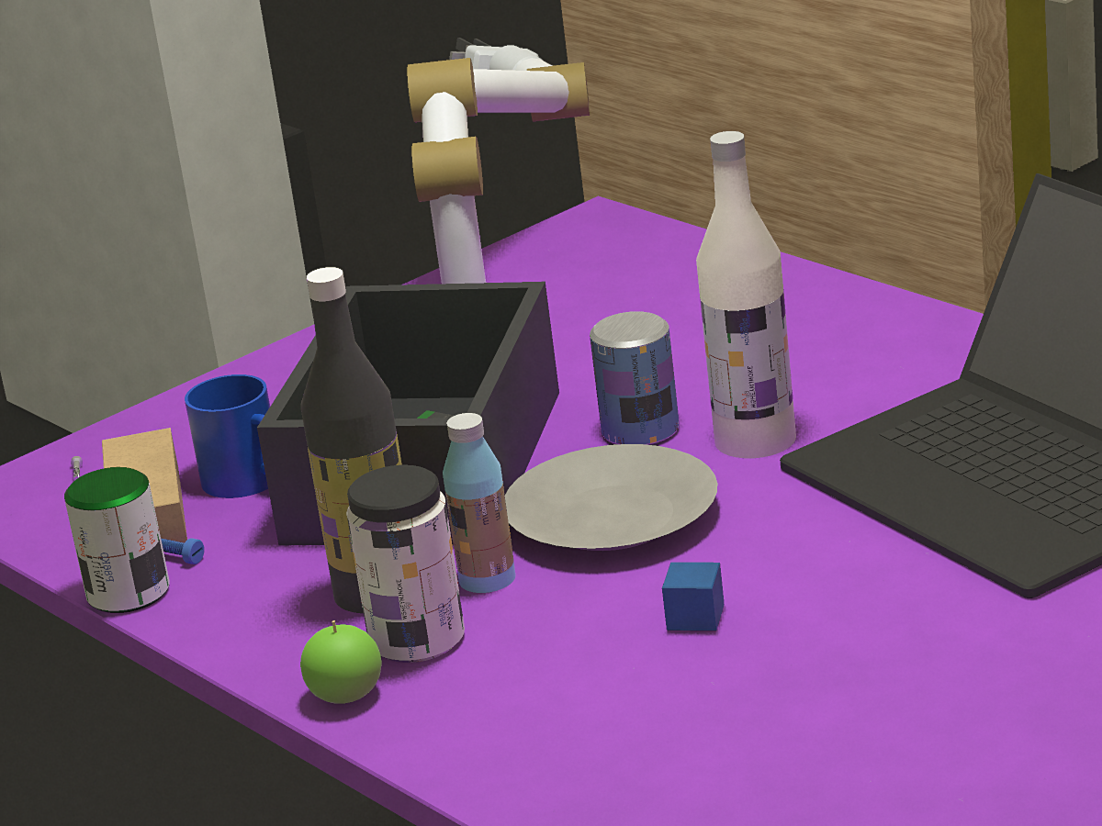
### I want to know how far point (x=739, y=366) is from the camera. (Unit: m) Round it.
2.5 m

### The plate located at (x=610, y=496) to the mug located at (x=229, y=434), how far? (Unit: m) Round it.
0.4 m

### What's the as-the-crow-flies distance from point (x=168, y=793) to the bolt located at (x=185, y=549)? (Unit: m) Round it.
1.5 m

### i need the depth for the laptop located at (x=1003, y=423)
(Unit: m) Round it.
2.5 m

